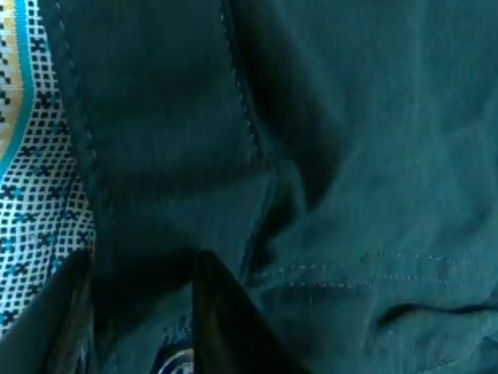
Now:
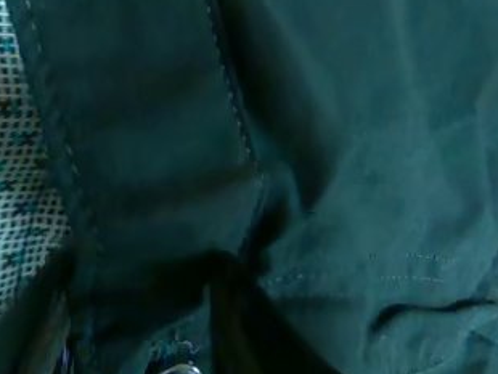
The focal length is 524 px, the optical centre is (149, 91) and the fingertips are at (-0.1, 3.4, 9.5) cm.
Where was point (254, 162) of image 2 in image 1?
[262, 159]
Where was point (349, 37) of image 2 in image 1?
[359, 46]
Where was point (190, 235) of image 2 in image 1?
[200, 223]
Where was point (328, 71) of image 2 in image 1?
[339, 77]
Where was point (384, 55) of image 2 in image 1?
[394, 63]
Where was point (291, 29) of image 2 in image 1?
[304, 37]
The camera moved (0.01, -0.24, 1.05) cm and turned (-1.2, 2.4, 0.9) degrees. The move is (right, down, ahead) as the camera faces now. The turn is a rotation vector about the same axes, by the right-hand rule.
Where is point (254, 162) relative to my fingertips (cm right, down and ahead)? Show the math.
Same point in image 1: (262, 159)
Lens distortion: small
With the camera's turn undone = (262, 159) rotated by (1.2, -2.4, -0.9) degrees = (240, 146)
Shift in y = 146 − 162 = -16 px
Pixels from centre = 146 − 91 = 55 px
Depth = (focal length × move down − pixels from centre × move ahead) / shift = (524 × (-0.24) − 55 × 1.05) / (-16) = (-125.76 − 57.75) / (-16) = -183.51 / (-16) = 11.5 cm
Right of the camera = (x − centre x) × depth / focal length = (254 − 149) × 11.5 / 524 = 2.3 cm
Down from the camera = (y − centre y) × depth / focal length = (162 − 91) × 11.5 / 524 = 1.6 cm
From the fingertips = (right, down, depth) − fingertips = (2.3, 1.6, 11.5) − (-0.1, 3.4, 9.5) = (2.4, -1.8, 2.0) cm
Between the fingers? no
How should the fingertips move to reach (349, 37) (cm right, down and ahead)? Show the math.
Same point in image 1: (359, 46)
Lens distortion: small
With the camera's turn undone = (359, 46) rotated by (1.2, -2.4, -0.9) degrees = (334, 33)
Shift in x = 334 − 349 = -15 px
Pixels from centre = 334 − 149 = 185 px
Depth = (focal length × move right − pixels from centre × move ahead) / shift = (524 × 0.01 − 185 × 1.05) / (-15) = (5.24 − 194.25) / (-15) = -189.01 / (-15) = 12.6 cm
Right of the camera = (x − centre x) × depth / focal length = (349 − 149) × 12.6 / 524 = 4.8 cm
Down from the camera = (y − centre y) × depth / focal length = (37 − 91) × 12.6 / 524 = -1.3 cm
From the fingertips = (right, down, depth) − fingertips = (4.8, -1.3, 12.6) − (-0.1, 3.4, 9.5) = (4.9, -4.7, 3.1) cm
Between the fingers? no
